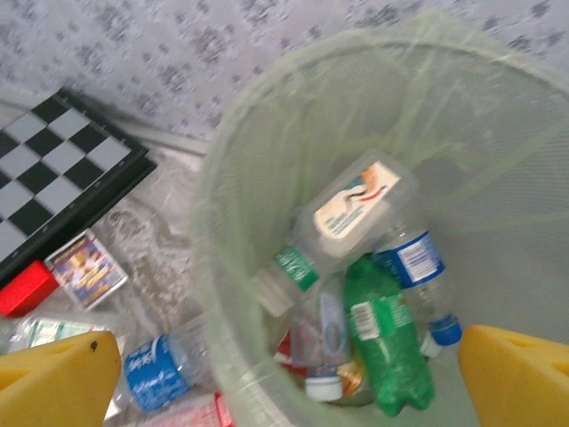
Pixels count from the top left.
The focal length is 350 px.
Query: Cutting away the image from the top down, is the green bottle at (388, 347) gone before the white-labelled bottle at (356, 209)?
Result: No.
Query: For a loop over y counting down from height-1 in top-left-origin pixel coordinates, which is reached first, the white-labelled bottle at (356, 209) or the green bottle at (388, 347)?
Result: The green bottle.
